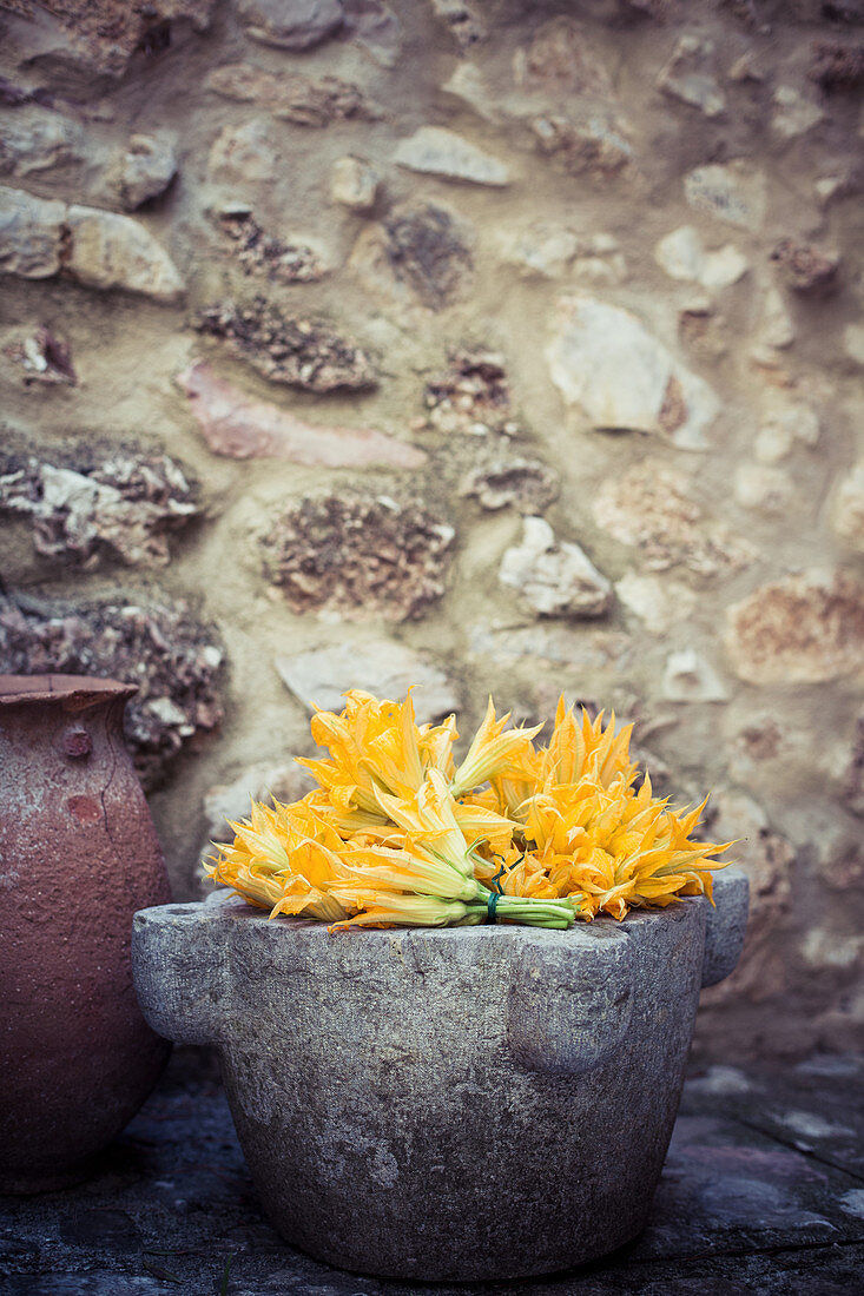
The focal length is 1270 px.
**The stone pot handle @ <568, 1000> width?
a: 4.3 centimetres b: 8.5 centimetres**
b

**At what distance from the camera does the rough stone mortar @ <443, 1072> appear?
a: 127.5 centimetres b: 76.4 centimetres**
b

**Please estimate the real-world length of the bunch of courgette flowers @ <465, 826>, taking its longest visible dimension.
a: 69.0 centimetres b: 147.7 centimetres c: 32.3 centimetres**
c

